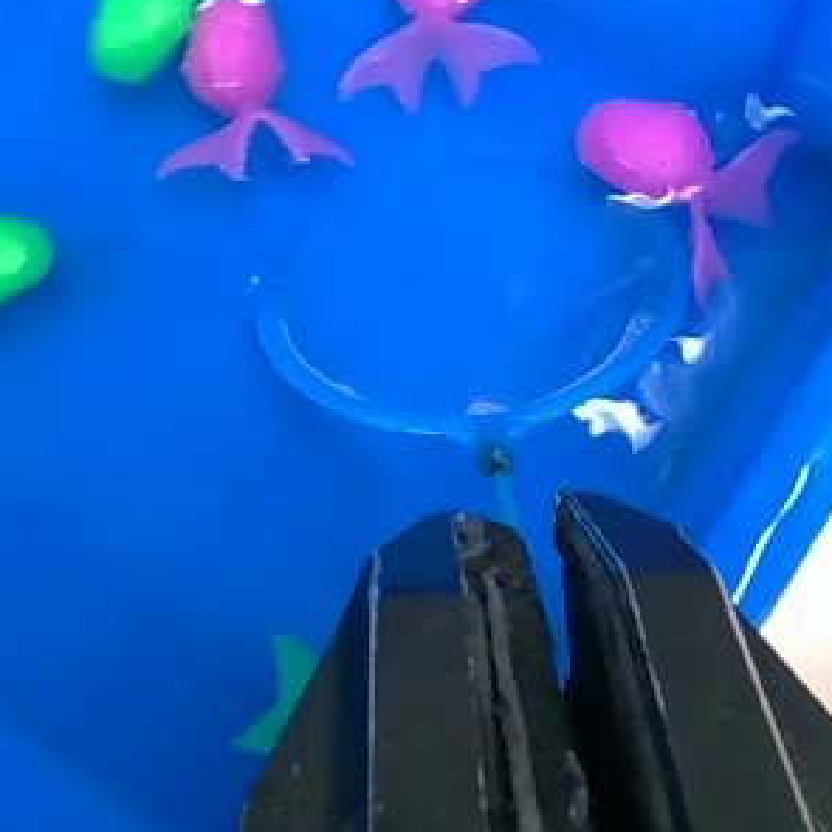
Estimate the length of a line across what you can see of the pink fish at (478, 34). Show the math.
True size ~ 2.7 cm
Endpoints: (401, 4), (538, 58)
Size in pixels = sqrt((538 - 401)**2 + (58 - 4)**2) = 147 px
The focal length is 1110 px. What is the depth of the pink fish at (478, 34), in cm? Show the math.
Depth = focal length * true size / size in pixels = 1110 * 2.7 / 147 = 20.4 cm
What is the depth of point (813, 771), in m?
0.063
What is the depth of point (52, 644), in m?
0.182
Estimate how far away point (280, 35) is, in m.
0.207
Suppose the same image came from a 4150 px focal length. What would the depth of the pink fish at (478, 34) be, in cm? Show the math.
Depth = focal length * true size / size in pixels = 4150 * 2.7 / 147 = 76.2 cm
